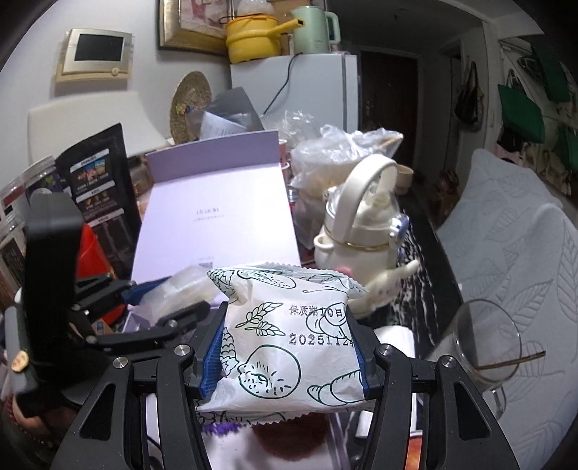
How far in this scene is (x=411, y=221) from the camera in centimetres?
46.0

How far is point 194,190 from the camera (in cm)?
31.4

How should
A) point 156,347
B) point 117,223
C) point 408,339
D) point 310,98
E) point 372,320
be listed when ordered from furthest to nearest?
point 310,98 > point 117,223 > point 372,320 > point 408,339 > point 156,347

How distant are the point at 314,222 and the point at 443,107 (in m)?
3.006

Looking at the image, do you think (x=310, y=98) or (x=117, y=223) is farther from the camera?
(x=310, y=98)

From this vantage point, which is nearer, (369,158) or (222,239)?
(369,158)

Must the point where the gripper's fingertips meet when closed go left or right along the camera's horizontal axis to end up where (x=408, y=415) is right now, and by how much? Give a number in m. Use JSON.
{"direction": "right", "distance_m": 0.035}

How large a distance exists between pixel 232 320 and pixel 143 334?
7.3 centimetres

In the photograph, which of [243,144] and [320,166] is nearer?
[320,166]

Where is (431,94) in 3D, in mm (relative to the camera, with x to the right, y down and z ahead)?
(2053, -2130, 2056)

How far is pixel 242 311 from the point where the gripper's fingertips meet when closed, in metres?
0.039

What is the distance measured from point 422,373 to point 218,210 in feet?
0.949

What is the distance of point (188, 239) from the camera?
27.1 cm

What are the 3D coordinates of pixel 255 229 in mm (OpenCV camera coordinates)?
(-37, -21, 278)

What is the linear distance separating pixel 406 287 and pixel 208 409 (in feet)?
1.072

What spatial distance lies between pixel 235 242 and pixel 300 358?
8.24 inches

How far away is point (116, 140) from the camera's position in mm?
241

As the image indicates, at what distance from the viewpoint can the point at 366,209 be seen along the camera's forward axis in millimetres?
190

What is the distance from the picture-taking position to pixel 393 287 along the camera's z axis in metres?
0.212

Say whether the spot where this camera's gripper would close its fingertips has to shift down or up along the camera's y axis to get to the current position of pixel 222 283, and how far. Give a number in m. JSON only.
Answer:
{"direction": "up", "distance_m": 0.018}

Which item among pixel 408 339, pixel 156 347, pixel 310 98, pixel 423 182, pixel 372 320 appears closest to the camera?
pixel 156 347

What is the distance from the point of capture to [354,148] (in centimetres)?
28.9

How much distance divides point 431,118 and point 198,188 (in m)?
3.388

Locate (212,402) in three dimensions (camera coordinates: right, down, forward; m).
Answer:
(-0.027, 0.057, 0.064)

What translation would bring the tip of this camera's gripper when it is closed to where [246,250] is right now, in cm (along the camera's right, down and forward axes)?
(-4.6, -3.2, 13.4)

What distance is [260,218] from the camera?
0.286 metres

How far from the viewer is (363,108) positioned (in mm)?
2804
